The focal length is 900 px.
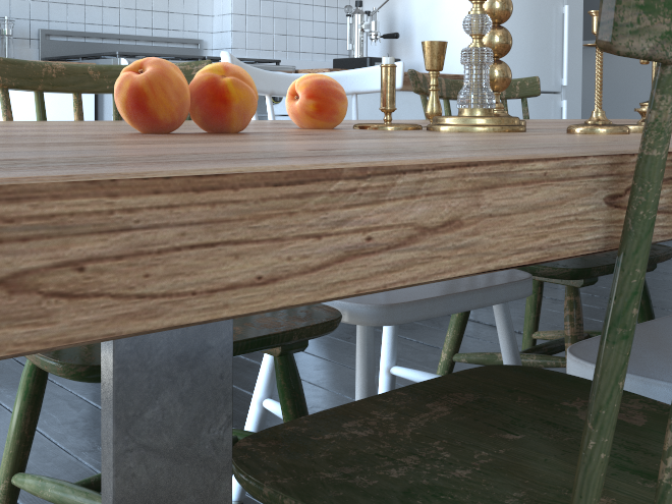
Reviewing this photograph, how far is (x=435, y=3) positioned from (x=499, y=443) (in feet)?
10.4

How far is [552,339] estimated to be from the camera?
2.16 m

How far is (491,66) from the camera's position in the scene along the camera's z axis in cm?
136

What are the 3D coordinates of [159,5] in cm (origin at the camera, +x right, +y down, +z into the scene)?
(-72, -100, 358)

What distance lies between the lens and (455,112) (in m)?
3.58

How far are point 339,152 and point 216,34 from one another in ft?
10.9

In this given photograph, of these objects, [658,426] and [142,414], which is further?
[658,426]

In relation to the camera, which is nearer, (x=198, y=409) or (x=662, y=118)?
(x=662, y=118)

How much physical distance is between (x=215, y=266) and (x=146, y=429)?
198 millimetres

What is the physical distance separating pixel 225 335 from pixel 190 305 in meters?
0.20

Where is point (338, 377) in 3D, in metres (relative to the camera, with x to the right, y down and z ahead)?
(0.01, 0.34, 2.53)

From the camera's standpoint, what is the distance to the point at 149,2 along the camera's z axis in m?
3.55

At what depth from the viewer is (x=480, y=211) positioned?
48cm

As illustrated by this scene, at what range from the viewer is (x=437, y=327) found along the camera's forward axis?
3.08 m

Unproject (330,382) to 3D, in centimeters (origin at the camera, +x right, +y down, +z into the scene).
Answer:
(-1, 35, 249)

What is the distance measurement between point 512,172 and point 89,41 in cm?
320

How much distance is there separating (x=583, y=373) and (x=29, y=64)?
3.10 feet

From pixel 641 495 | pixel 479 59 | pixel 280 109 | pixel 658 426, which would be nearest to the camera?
pixel 641 495

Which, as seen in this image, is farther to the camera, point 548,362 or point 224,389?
point 548,362

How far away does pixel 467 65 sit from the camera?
1.23 meters

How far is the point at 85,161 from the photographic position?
46cm

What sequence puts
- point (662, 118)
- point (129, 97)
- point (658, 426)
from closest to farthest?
point (662, 118) → point (658, 426) → point (129, 97)
